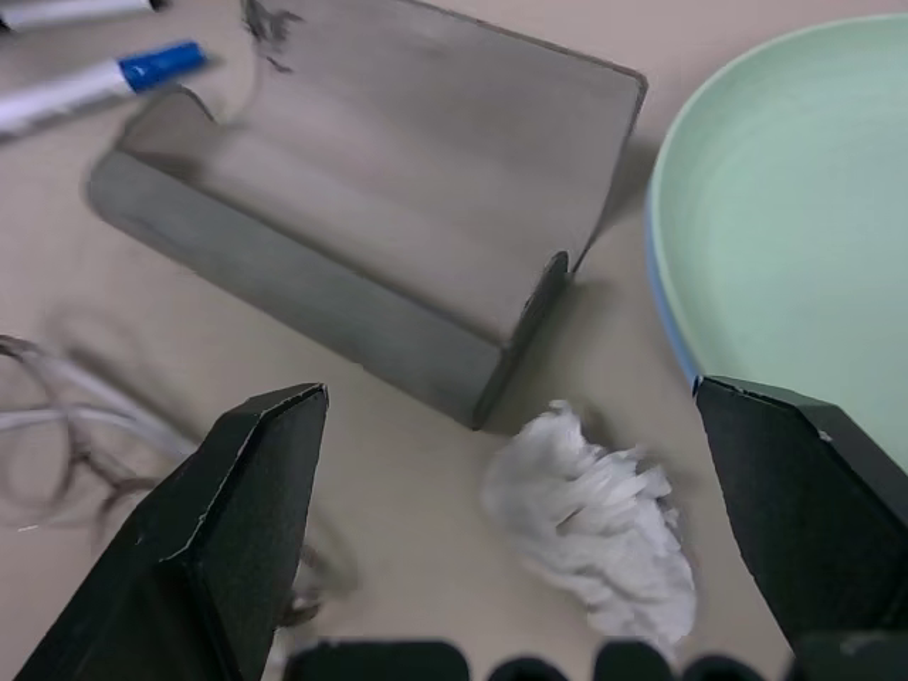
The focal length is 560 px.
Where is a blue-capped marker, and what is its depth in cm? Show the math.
Location: (115, 78)
Edges: (93, 65), (105, 100)
Apparent size = √((105 - 93)² + (100 - 65)²) = 37 px
Real size ≈ 1.6 cm
Distance = focal length × real size / apparent size = 560 × 1.6 / 37 = 24.2 cm
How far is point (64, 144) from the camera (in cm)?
23.7
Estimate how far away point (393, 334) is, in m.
0.17
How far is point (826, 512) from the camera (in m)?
0.07
